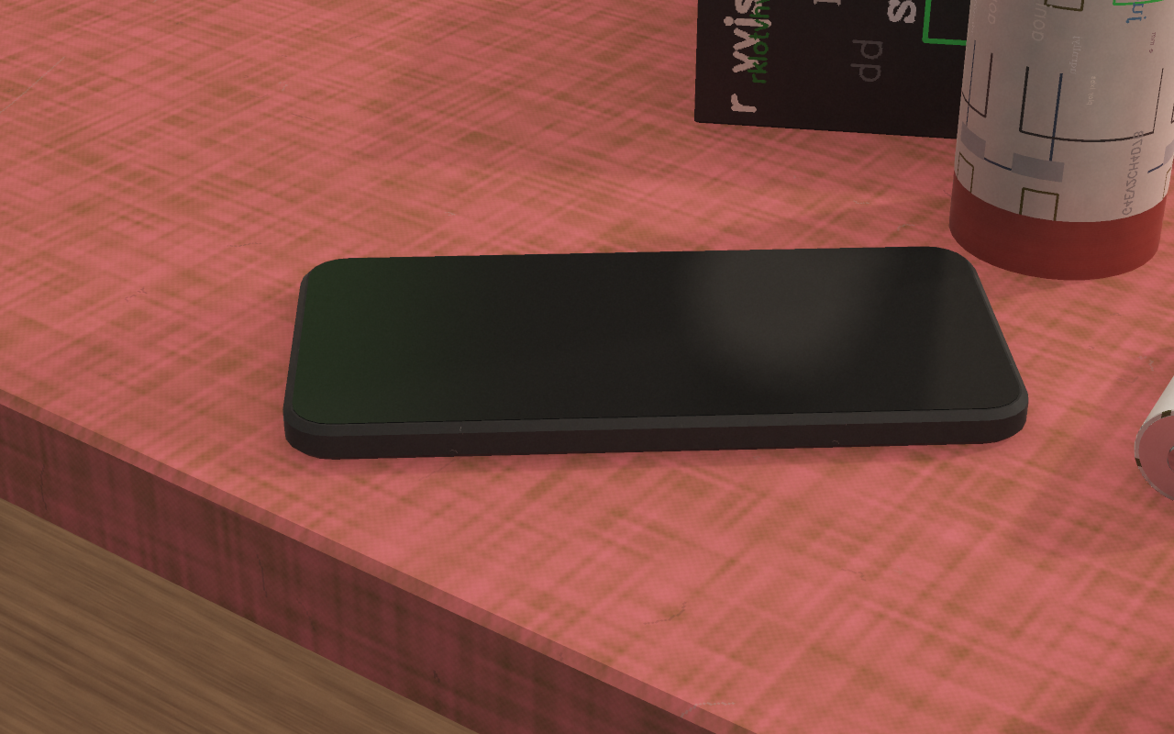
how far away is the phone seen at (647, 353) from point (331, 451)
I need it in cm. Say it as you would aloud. Seven centimetres
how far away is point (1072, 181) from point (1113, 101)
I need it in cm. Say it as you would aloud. Two centimetres
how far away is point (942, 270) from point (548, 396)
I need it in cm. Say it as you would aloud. Ten centimetres
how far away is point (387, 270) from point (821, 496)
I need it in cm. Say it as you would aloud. Twelve centimetres
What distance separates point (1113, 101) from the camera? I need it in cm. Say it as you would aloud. Forty-seven centimetres
